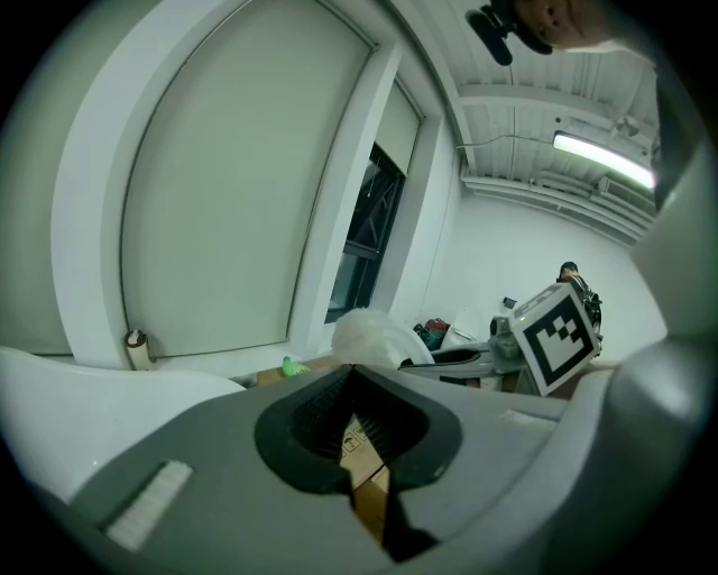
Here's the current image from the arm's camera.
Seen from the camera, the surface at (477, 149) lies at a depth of 1.64 meters.
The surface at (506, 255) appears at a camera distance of 1.99 meters.
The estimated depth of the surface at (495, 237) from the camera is 2.08 meters.
